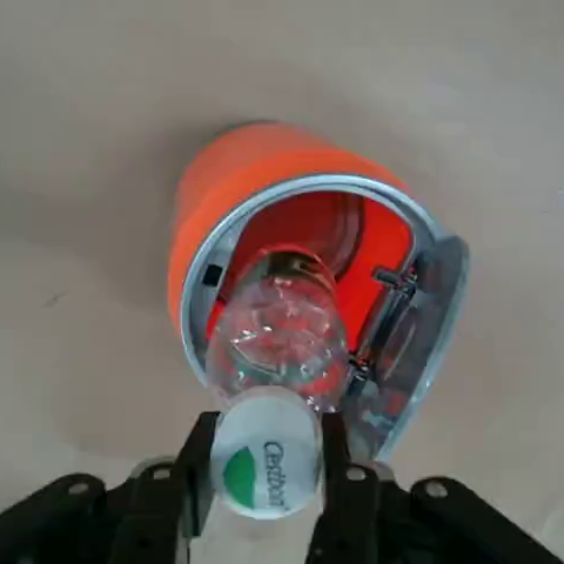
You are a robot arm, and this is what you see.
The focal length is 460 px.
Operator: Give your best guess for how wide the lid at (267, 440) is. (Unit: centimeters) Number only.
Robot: 3.0
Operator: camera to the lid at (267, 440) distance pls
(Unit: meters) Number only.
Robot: 0.126
